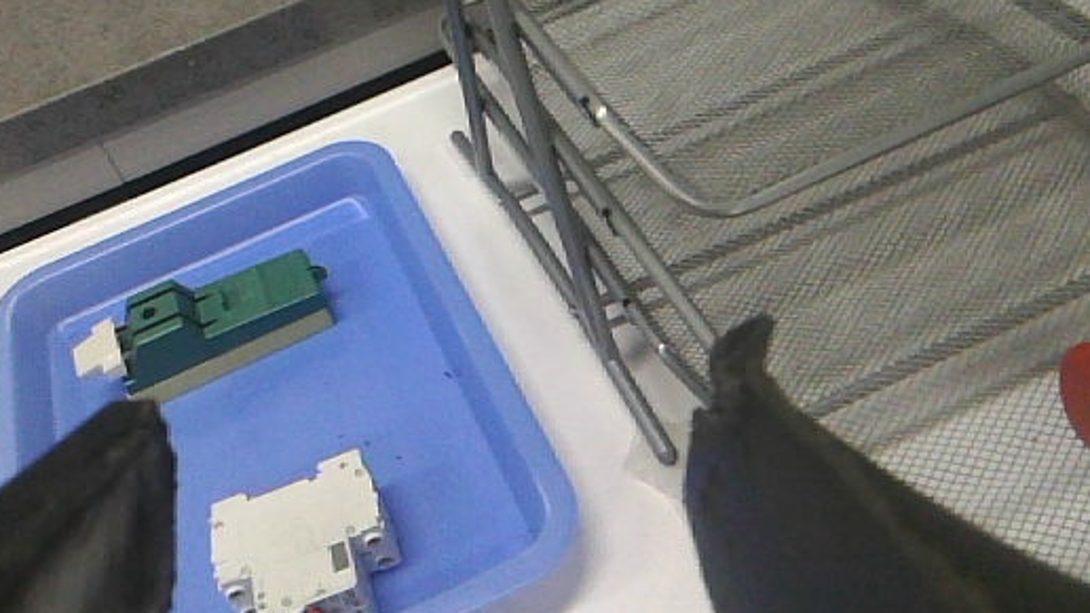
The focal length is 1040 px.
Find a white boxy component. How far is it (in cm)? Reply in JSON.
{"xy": [301, 546], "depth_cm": 44.1}
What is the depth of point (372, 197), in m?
0.619
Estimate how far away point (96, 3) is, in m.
0.700
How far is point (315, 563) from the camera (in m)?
0.434
